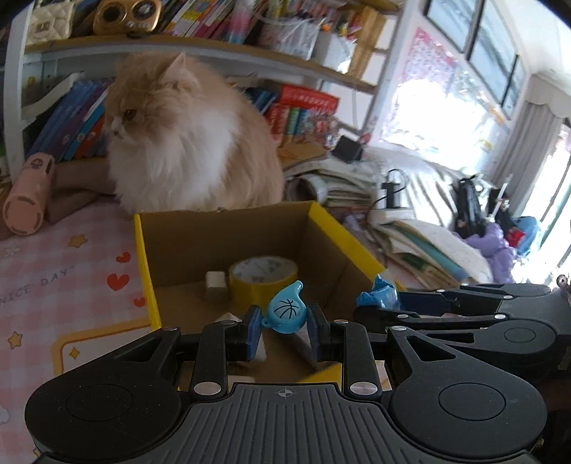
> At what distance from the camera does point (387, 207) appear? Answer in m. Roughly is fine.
0.63 m.
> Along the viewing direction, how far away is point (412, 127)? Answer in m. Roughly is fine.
1.28 m.
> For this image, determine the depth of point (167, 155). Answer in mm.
266 mm.
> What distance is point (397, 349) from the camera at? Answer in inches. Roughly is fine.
3 in.
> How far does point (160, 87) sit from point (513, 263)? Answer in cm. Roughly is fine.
193 cm.
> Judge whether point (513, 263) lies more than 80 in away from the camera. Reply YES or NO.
NO.
